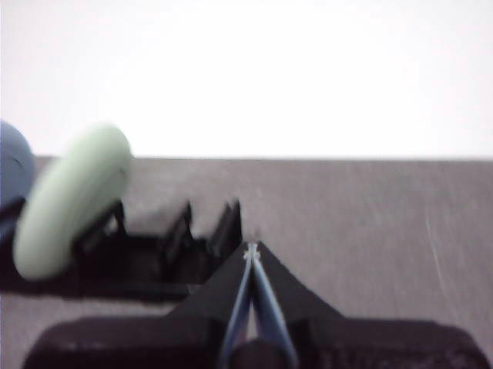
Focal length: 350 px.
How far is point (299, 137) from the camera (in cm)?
78.4
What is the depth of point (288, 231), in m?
0.512
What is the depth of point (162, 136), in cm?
81.7
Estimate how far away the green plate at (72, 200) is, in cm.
35.6
